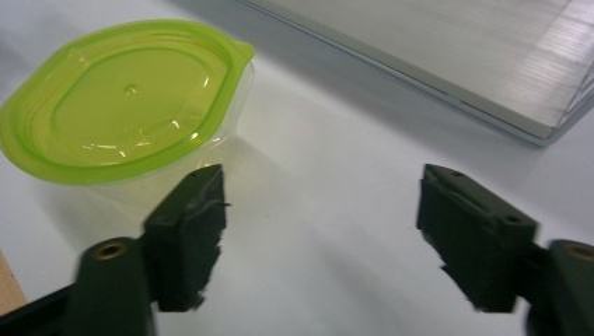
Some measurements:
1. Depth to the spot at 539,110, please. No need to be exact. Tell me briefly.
The spot at 539,110 is at a depth of 18 centimeters.
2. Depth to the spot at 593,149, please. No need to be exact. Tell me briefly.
The spot at 593,149 is at a depth of 18 centimeters.
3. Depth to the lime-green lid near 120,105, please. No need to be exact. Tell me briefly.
The lime-green lid near 120,105 is at a depth of 15 centimeters.
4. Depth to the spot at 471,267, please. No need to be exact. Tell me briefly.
The spot at 471,267 is at a depth of 7 centimeters.
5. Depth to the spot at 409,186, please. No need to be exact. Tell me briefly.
The spot at 409,186 is at a depth of 17 centimeters.
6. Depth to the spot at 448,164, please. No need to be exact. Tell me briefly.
The spot at 448,164 is at a depth of 18 centimeters.
